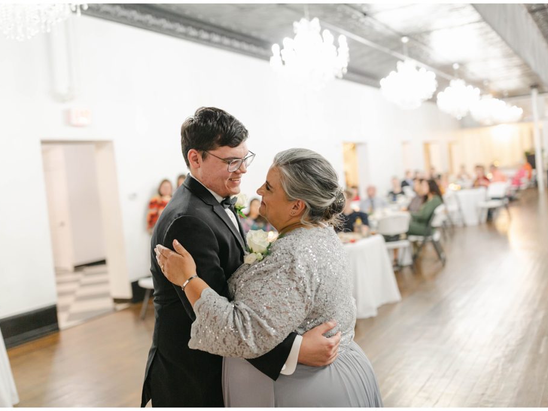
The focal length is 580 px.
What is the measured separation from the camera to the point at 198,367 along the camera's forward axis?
1901 millimetres

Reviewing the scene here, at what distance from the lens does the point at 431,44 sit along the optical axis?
1071cm

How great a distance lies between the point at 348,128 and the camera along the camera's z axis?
44.2 ft

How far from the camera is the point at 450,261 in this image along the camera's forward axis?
8.80 m

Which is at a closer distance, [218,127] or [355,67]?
[218,127]

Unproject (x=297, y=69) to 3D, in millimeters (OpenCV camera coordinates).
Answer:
(246, -1451, 6182)

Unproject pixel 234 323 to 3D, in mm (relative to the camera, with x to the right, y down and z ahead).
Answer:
(-110, 331, 1614)

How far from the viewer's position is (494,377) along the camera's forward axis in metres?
4.12

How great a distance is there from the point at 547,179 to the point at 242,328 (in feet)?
75.3

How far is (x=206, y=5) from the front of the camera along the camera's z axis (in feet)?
25.8

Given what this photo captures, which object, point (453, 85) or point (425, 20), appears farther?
point (453, 85)

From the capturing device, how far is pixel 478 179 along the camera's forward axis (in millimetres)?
14935

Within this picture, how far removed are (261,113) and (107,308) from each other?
4.35 m

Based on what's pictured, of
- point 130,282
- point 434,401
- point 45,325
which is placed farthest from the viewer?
point 130,282

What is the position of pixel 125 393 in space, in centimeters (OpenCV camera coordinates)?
(-110, 139, 426)

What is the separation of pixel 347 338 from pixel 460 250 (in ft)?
27.8

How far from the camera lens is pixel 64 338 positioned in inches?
236

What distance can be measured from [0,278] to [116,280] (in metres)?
1.90

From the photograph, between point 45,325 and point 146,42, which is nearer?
point 45,325

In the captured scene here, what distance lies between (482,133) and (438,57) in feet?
43.4

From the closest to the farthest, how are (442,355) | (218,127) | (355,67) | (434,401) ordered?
1. (218,127)
2. (434,401)
3. (442,355)
4. (355,67)

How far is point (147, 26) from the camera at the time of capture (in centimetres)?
768

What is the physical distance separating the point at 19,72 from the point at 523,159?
2223cm
